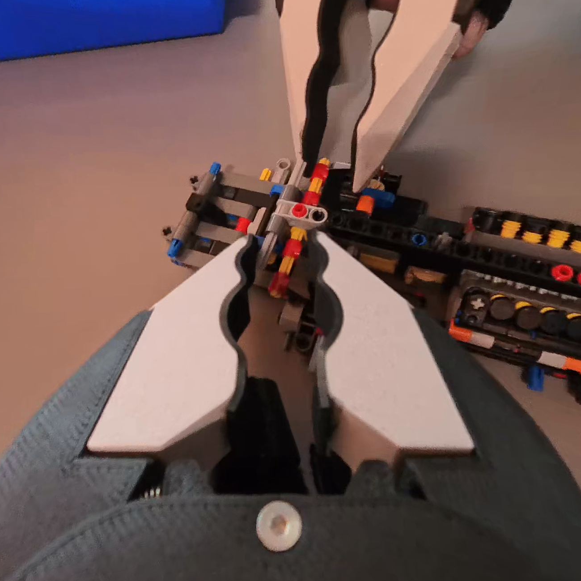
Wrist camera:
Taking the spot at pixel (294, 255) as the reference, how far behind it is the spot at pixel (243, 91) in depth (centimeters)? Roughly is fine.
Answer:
7 cm.
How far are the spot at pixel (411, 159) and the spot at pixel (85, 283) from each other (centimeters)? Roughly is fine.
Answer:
18 cm.
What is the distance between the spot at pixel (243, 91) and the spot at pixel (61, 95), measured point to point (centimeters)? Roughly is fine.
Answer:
13 cm.
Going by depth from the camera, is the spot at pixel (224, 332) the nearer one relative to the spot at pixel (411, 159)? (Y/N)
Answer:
Y.
